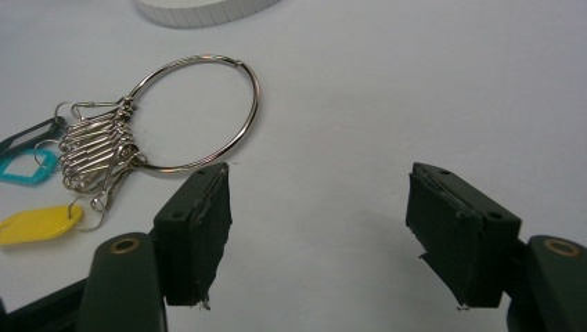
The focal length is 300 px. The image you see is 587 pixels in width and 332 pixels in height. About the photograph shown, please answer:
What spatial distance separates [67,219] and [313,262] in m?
0.123

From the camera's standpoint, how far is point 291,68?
180mm

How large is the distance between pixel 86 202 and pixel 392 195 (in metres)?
0.154

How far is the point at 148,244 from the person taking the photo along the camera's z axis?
0.209 ft

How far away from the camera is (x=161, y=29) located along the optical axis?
225 millimetres

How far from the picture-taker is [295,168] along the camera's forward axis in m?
0.146

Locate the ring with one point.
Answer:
[255, 104]

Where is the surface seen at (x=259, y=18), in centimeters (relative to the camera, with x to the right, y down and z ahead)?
(-2.3, -10.3, 21.0)

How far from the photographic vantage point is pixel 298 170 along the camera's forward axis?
0.145 meters

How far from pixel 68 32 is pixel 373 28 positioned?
0.247m

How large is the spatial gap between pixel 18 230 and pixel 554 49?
28.6cm

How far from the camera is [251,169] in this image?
150 millimetres

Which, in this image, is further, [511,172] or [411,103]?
[411,103]

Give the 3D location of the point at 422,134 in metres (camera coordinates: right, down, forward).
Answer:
(0.062, -0.015, 0.142)

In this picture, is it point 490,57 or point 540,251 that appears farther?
point 490,57

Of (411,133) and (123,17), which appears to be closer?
(411,133)

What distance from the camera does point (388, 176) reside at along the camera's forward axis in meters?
0.135

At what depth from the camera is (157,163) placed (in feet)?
0.533
